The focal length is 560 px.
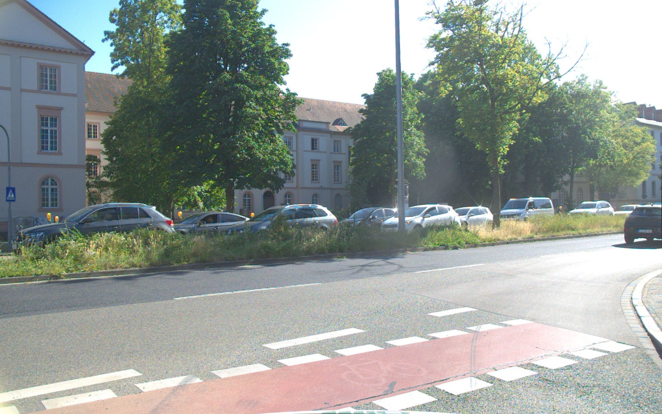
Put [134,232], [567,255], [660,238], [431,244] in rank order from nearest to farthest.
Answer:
[134,232], [567,255], [431,244], [660,238]

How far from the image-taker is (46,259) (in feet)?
40.0

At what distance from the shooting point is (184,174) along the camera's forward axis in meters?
34.6

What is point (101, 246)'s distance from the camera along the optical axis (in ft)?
42.6

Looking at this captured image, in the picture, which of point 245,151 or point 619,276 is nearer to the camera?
point 619,276

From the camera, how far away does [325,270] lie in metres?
13.5

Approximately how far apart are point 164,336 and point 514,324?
454 centimetres

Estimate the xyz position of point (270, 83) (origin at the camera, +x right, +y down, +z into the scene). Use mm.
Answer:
(-4414, -7721, 37509)

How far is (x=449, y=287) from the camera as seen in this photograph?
1101 centimetres

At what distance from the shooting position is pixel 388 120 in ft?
143

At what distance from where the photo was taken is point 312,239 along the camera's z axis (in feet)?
56.0

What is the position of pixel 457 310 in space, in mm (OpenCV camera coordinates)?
(1854, 1556, 8530)

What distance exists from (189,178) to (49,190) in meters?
11.1

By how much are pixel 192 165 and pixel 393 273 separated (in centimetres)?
2382

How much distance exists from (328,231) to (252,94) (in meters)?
18.9

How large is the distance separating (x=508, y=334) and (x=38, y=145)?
130ft

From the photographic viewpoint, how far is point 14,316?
7.83 meters

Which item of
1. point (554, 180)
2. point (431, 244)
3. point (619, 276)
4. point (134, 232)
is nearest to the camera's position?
point (619, 276)

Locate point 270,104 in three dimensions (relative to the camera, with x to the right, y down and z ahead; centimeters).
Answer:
(-467, -674, 3962)

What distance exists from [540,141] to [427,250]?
1484 inches

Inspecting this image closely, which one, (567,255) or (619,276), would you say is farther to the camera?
(567,255)

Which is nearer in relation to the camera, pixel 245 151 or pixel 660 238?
pixel 660 238

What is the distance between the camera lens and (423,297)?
980 cm
